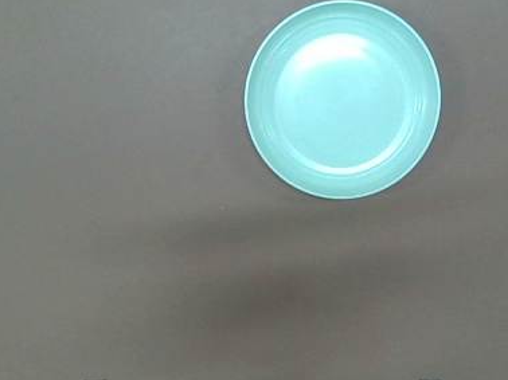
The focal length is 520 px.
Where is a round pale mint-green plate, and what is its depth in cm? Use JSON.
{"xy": [343, 82], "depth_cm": 53.7}
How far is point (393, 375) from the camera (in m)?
0.609
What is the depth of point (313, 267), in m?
0.581
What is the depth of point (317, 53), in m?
0.531
